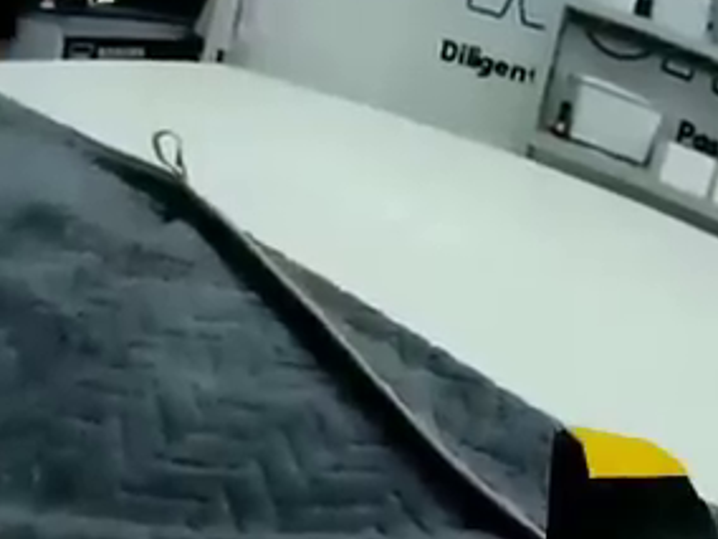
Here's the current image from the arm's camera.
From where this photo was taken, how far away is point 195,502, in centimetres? approx. 14.9 centimetres
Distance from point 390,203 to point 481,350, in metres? approx. 0.230 metres
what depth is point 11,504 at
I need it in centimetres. approx. 11.9 centimetres
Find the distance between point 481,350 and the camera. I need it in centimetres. approx. 29.2 centimetres
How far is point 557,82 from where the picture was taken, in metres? approx. 2.402 metres
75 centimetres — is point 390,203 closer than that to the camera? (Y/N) Y
